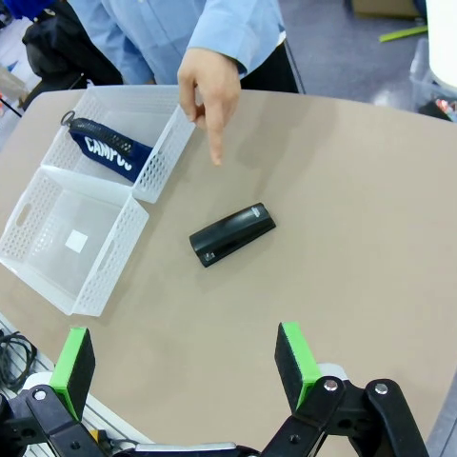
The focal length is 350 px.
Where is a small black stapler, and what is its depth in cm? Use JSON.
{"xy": [227, 235], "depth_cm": 45.6}
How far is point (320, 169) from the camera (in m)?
0.470
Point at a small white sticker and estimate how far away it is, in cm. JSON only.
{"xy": [76, 240], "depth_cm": 64.7}
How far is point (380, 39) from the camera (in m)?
1.523
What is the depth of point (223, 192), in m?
0.534
